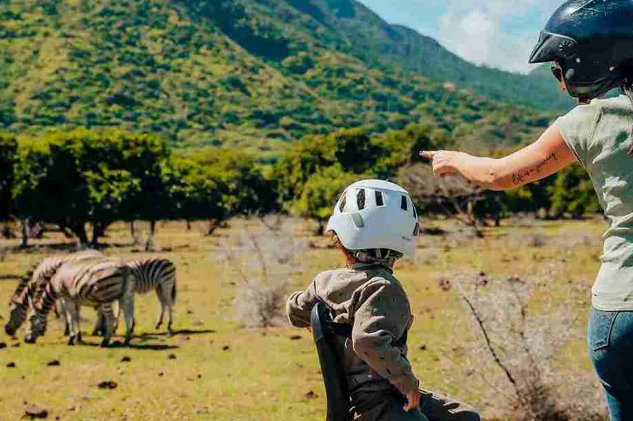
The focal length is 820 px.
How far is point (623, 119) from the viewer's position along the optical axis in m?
2.97

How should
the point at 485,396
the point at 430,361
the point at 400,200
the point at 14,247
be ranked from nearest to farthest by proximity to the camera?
1. the point at 400,200
2. the point at 485,396
3. the point at 430,361
4. the point at 14,247

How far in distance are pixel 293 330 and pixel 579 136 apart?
1518cm

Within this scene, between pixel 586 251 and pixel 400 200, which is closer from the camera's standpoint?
pixel 400 200

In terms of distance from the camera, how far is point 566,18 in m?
3.26

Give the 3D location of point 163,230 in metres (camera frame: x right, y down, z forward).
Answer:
(-11.97, 1.55, 64.77)

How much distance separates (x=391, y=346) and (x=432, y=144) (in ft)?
179

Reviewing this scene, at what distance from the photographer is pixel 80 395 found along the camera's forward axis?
37.7 ft

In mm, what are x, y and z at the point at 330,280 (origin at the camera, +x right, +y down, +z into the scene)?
(66, 312, 3722)

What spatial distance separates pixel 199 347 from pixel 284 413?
5.94 metres

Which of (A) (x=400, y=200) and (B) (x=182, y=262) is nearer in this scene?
(A) (x=400, y=200)

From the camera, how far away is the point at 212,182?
189 feet

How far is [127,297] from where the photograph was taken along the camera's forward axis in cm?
1705

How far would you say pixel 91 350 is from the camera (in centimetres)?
1585

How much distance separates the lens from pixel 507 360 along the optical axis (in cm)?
1010

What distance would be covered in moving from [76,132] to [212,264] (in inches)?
614

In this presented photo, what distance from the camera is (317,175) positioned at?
51457 mm

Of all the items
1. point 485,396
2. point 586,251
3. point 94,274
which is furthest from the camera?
point 586,251

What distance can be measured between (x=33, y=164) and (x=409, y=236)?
4124 cm

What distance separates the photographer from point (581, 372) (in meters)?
10.1

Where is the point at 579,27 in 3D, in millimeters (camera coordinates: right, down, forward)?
(1061, -738, 3224)

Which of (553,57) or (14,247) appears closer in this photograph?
(553,57)
